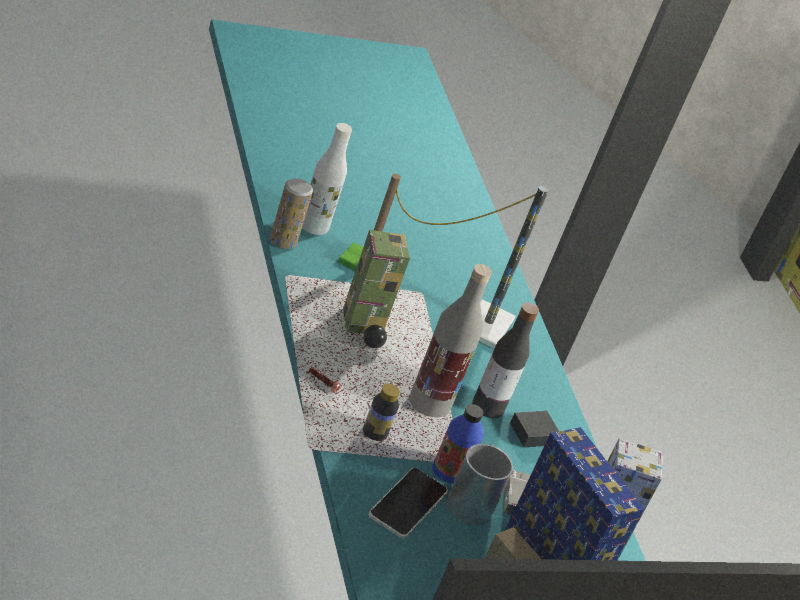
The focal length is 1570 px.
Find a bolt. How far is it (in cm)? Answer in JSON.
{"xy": [325, 379], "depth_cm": 269.9}
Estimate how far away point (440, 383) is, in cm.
267.4
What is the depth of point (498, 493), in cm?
251.2
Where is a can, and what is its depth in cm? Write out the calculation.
Position in the image: (291, 213)
Edges: (280, 248), (301, 179)
Size in pixels = √((301 - 280)² + (248 - 179)²) = 72 px
Physical size ≈ 14.1 cm
Distance from the camera = focal length · physical size / size in pixels = 1570 · 14.1 / 72 = 307.5 cm
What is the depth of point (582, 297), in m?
4.198
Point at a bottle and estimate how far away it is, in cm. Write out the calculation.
Position in the image: (327, 183)
Edges: (313, 174), (343, 183)
Size in pixels = √((343 - 313)² + (183 - 174)²) = 31 px
Physical size ≈ 5.8 cm
Distance from the camera = focal length · physical size / size in pixels = 1570 · 5.8 / 31 = 293.7 cm
